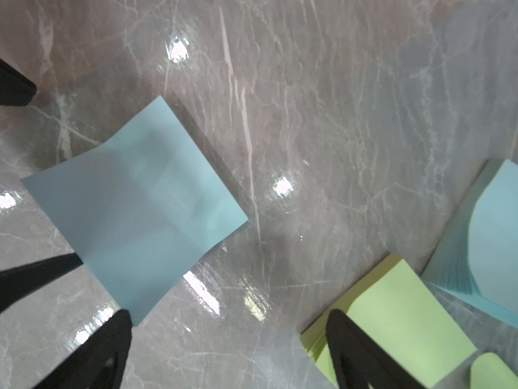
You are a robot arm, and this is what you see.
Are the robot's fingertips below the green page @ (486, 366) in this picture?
No
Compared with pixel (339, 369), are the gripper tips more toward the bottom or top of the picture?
Top
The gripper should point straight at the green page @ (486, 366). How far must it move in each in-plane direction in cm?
Right by 16.8 centimeters, down by 7.2 centimeters
